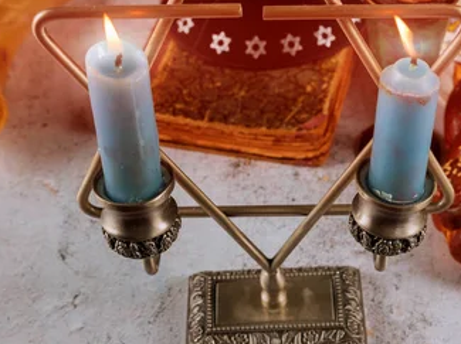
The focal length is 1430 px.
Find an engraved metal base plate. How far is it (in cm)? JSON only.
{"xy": [275, 330], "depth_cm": 73.1}
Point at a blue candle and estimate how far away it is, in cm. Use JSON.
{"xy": [124, 119], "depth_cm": 58.3}
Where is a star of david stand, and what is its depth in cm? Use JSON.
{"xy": [263, 292], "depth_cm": 73.9}
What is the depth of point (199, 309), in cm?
74.1
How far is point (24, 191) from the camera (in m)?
0.815
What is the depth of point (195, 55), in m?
0.847
